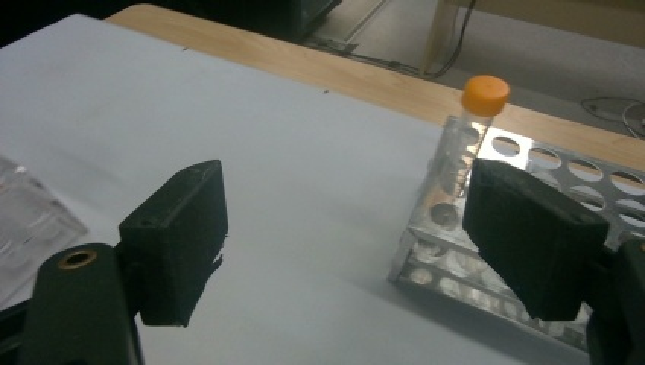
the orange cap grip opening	20mm
